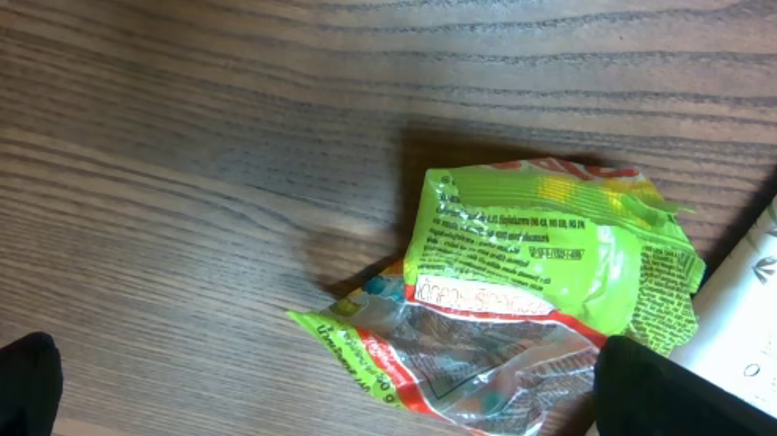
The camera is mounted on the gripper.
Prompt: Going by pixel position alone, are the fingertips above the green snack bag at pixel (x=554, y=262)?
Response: no

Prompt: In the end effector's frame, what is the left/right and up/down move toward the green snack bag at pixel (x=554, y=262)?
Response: 7.5 cm right; 2.2 cm down

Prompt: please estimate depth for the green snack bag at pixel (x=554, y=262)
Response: 16.2 cm

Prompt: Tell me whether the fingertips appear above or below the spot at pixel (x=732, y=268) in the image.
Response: below

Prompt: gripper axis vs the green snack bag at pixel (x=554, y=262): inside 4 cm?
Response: no

